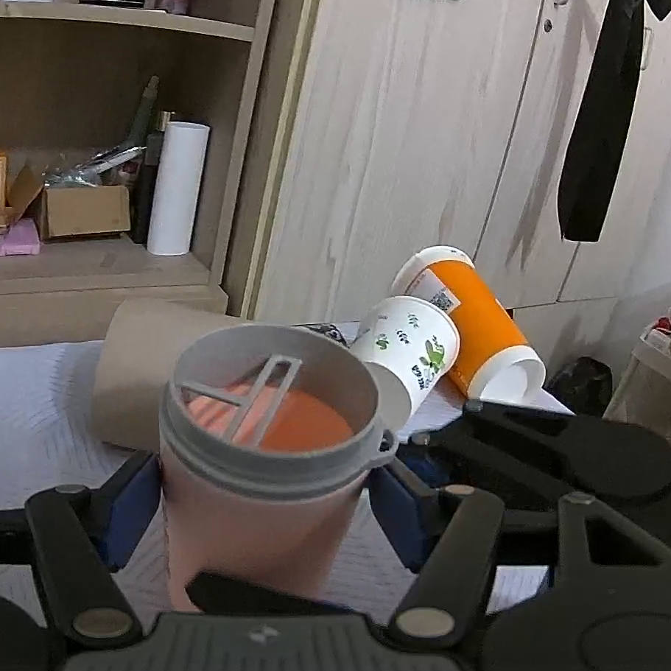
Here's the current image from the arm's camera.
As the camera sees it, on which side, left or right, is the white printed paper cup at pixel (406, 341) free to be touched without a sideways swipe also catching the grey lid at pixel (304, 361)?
Right.
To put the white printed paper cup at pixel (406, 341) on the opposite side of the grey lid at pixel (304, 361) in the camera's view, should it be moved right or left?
Left.
